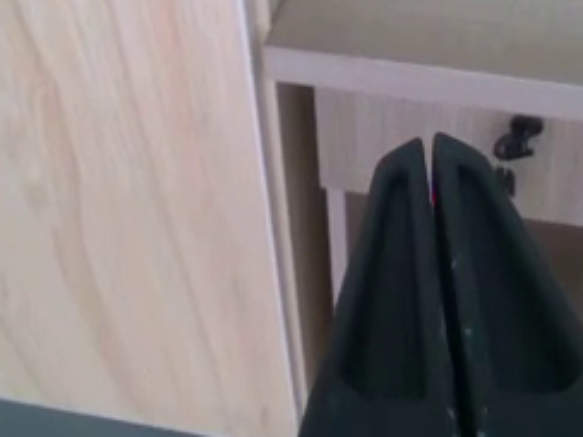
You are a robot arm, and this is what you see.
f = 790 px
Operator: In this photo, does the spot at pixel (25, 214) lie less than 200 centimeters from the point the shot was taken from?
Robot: yes
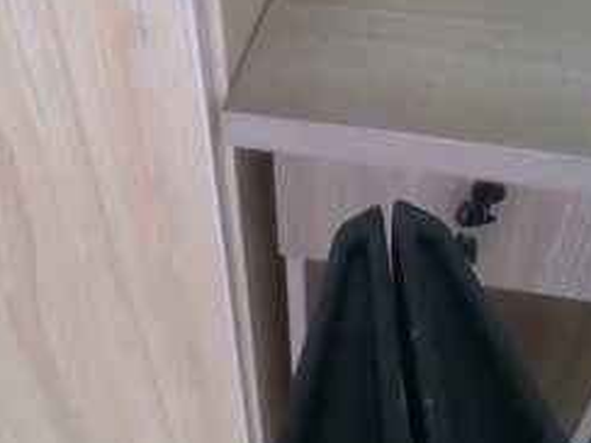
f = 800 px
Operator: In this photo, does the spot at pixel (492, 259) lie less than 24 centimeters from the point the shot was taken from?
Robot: no
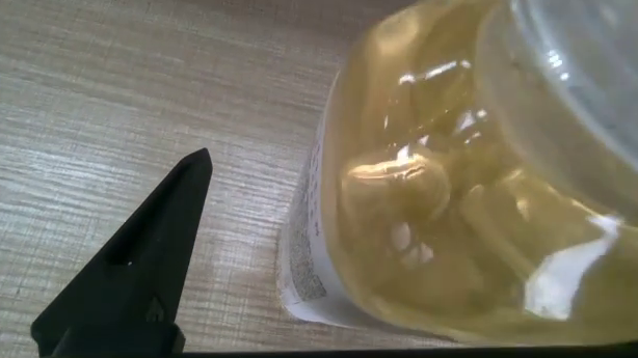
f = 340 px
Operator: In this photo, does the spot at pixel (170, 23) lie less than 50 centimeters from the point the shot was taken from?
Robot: yes
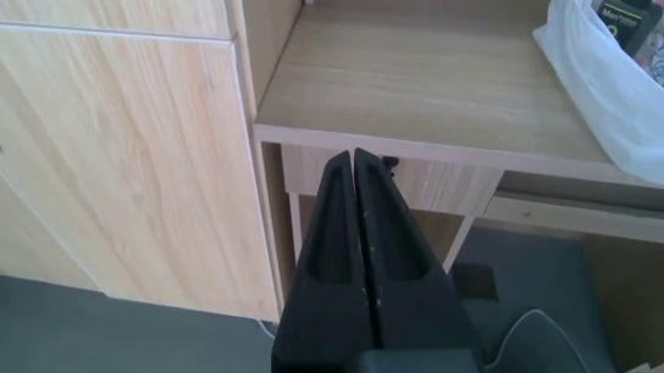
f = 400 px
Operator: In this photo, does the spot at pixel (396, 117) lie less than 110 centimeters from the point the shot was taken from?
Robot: yes
